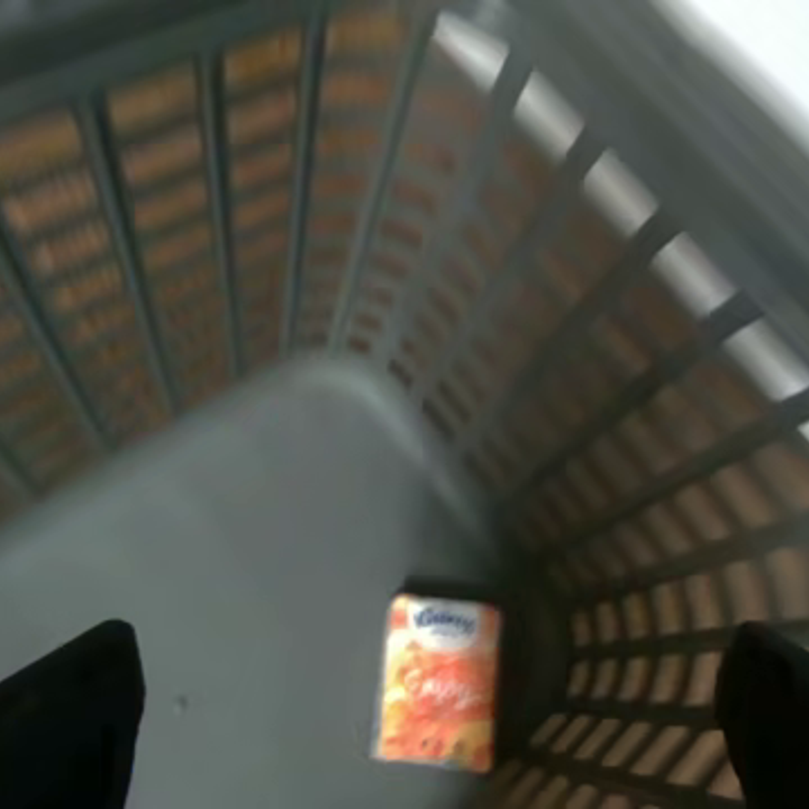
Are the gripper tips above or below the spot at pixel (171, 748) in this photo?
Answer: The gripper tips appear above the spot at pixel (171, 748) in the photo.
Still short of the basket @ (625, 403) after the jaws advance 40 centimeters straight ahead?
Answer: Nope
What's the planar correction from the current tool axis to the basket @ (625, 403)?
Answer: You'd move 0.077 meters to the right and 0.051 meters down.
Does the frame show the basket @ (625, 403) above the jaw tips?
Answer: Yep.
